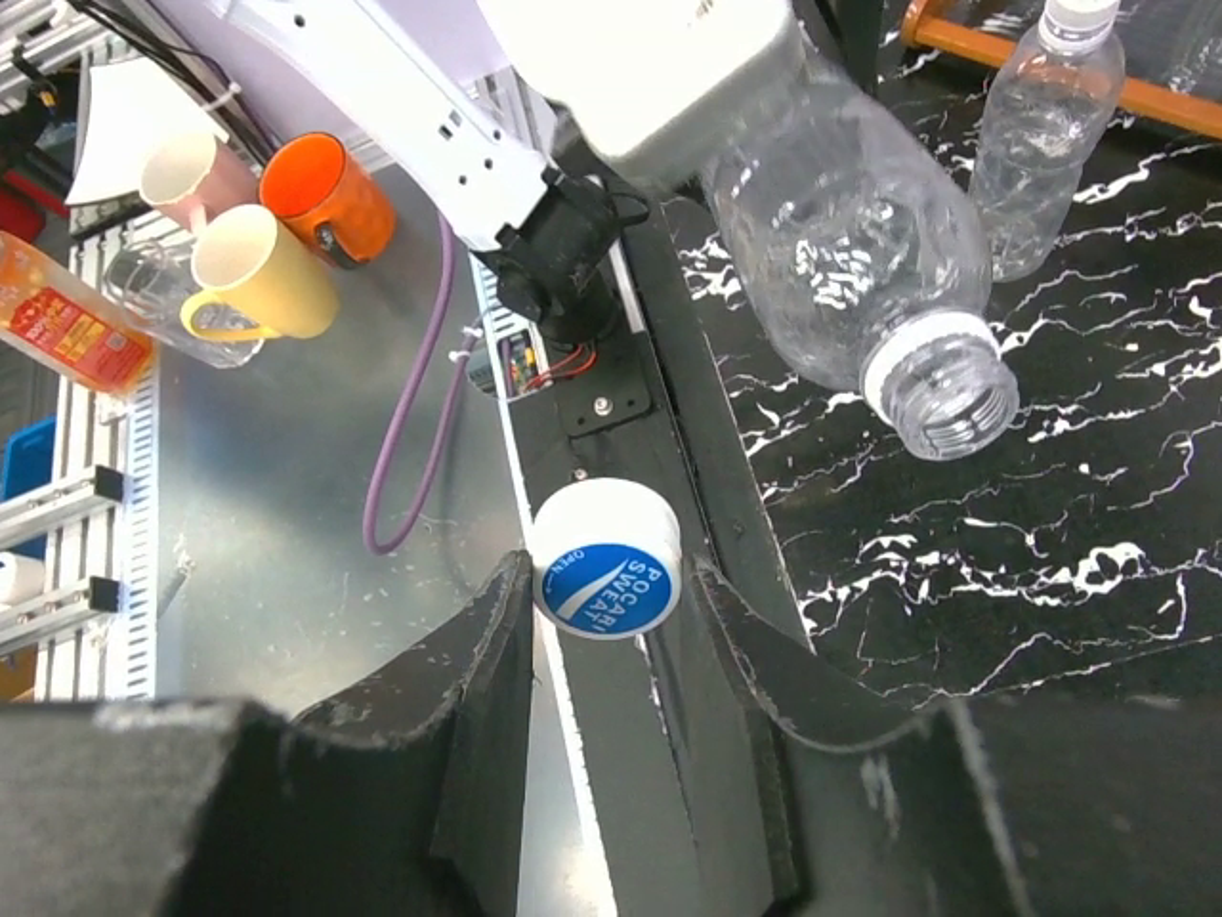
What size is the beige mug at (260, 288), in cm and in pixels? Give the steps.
Physical size ≈ 11.5 cm
Edge pixels: (260, 207), (260, 337)
Size in pixels = 337 - 207 = 130 px
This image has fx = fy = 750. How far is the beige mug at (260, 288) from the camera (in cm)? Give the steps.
Depth = focal length * physical size / size in pixels = 750 * 11.5 / 130 = 66.3 cm
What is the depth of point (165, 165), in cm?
65.3
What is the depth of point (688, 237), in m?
0.607
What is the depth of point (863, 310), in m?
0.181
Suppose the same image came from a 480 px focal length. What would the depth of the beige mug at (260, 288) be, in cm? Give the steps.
Depth = focal length * physical size / size in pixels = 480 * 11.5 / 130 = 42.5 cm
